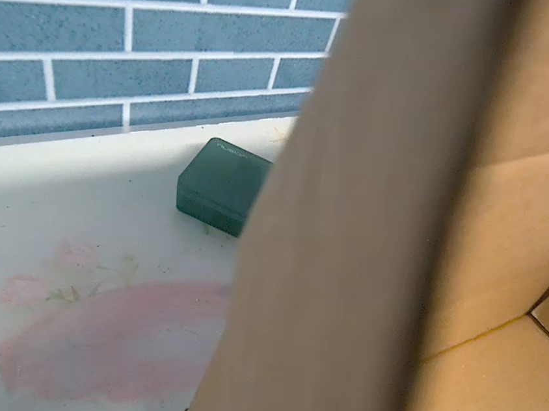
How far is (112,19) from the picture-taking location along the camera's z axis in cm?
36.9

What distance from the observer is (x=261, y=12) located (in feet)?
1.42

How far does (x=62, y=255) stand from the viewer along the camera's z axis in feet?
0.97

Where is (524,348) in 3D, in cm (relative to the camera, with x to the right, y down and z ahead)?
(17.2, 9.3, 28.8)

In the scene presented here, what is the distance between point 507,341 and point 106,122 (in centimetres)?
38.2

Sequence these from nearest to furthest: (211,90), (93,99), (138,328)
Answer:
(138,328), (93,99), (211,90)

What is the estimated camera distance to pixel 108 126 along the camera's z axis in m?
0.43

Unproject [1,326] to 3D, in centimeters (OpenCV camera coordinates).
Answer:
(-15.6, 6.6, 25.1)

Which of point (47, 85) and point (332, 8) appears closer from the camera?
point (47, 85)

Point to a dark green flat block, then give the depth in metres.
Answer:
(221, 186), 0.341 metres

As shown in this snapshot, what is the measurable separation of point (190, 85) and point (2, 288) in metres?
0.25

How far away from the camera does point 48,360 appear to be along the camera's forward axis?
24.4 centimetres

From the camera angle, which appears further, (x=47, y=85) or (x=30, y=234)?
(x=47, y=85)

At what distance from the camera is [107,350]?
0.26 m

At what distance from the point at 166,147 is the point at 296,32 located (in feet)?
0.59

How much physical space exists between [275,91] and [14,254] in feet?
1.04

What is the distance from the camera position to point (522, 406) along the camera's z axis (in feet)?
0.85

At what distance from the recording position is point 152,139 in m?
0.40
